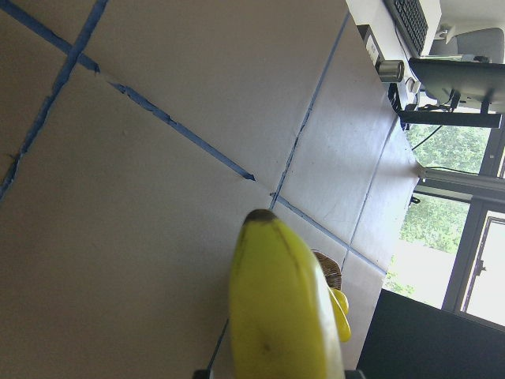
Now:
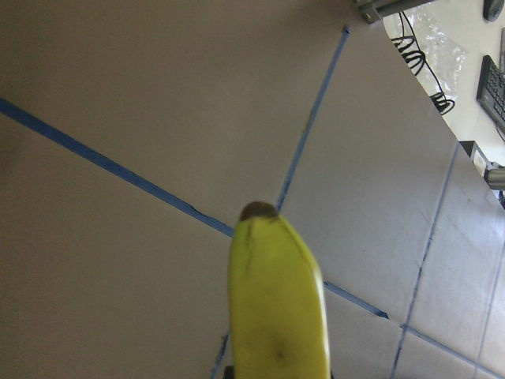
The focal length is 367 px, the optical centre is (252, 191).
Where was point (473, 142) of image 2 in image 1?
[368, 26]
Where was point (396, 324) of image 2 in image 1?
[265, 191]
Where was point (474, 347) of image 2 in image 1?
[348, 230]
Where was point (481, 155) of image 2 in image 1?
[374, 43]
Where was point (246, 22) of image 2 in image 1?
out of view
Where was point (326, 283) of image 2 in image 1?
[178, 123]
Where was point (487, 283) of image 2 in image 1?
[366, 171]
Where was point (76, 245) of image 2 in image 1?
out of view
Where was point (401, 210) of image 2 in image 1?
[277, 65]
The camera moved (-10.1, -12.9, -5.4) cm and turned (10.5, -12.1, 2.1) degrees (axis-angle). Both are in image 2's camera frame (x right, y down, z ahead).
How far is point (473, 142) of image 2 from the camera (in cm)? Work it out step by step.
Same point in image 1: (368, 26)
Lens distortion: small
Corrected for the turn = (368, 26) rotated by (-10.5, 12.1, -2.1) degrees = (444, 85)
Shift in y = 85 - 142 = -57 px
Pixels from centre = 85 - 191 = -106 px
Depth = (focal length × move down - pixels from centre × move ahead) / shift = (367 × (-12.9) - (-106) × (-5.4)) / (-57) = (-4734.3 - 572.4) / (-57) = -5306.7 / (-57) = 93.1 cm
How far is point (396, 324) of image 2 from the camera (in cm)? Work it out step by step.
Same point in image 1: (265, 191)
Lens distortion: small
Corrected for the turn = (265, 191) rotated by (-10.5, 12.1, -2.1) degrees = (347, 258)
Shift in y = 258 - 324 = -66 px
Pixels from centre = 258 - 191 = 67 px
Depth = (focal length × move down - pixels from centre × move ahead) / shift = (367 × (-12.9) - 67 × (-5.4)) / (-66) = (-4734.3 - (-361.8)) / (-66) = -4372.5 / (-66) = 66.2 cm
